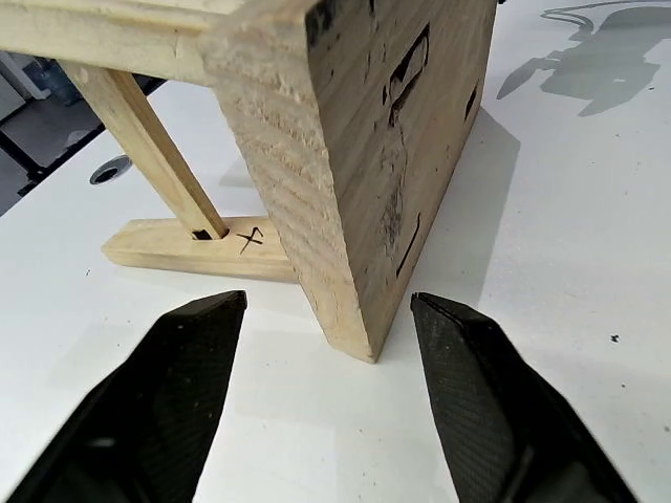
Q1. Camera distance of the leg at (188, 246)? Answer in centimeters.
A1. 22.4 cm

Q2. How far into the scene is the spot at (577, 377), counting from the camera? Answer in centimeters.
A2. 13.5 cm

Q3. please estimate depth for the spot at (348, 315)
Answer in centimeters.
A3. 12.6 cm

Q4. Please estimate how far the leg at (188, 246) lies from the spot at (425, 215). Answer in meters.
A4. 0.161 m

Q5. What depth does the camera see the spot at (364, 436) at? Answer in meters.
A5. 0.139 m

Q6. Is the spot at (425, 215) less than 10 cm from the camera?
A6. no

